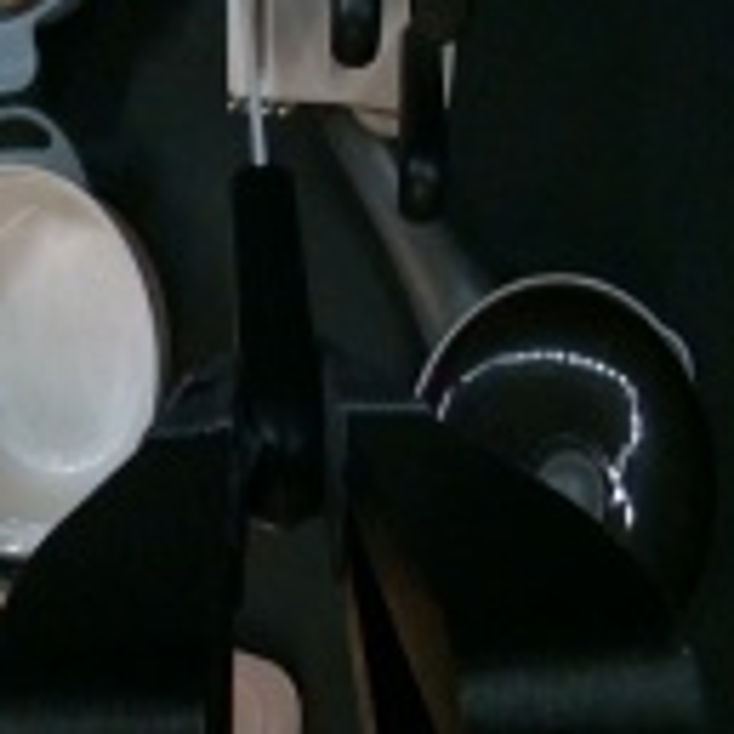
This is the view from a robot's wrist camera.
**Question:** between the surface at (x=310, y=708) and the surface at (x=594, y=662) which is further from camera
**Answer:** the surface at (x=310, y=708)

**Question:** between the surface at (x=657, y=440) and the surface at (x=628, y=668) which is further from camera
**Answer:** the surface at (x=657, y=440)

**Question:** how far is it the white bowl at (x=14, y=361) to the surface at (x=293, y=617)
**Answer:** approx. 157 millimeters

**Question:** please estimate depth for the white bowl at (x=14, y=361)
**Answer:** approx. 401 millimeters

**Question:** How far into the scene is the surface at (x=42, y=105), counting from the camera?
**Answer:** approx. 393 millimeters

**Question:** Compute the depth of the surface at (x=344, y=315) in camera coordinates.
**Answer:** approx. 404 millimeters

